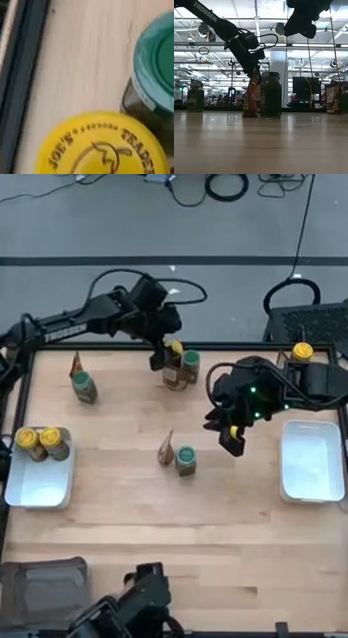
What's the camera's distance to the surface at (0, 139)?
Approximately 21.7 cm.
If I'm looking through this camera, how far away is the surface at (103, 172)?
About 11.7 cm from the camera.
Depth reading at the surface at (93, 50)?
Roughly 24.8 cm.
